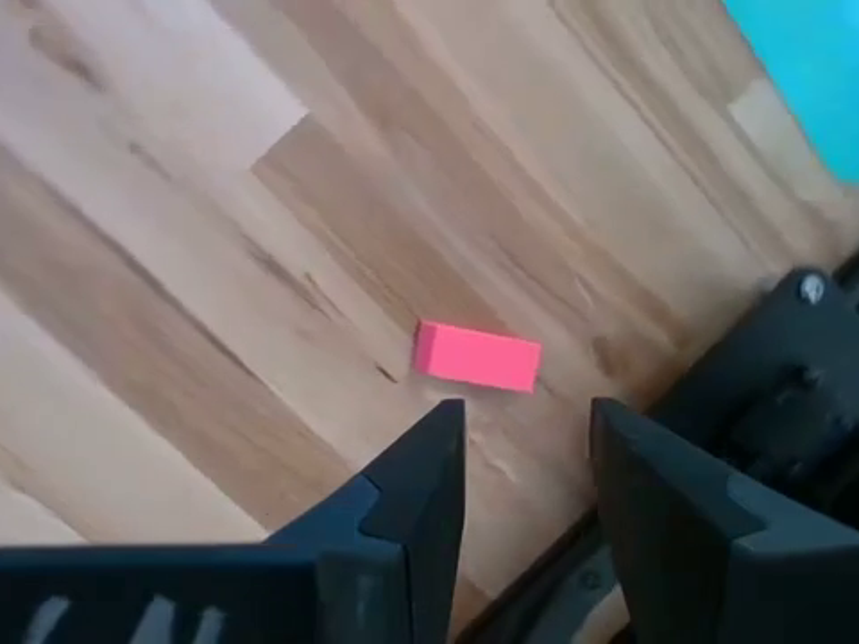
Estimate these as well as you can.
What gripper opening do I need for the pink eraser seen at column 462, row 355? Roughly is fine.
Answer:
22 millimetres
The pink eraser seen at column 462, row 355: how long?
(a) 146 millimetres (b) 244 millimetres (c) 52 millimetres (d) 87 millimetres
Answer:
(c)
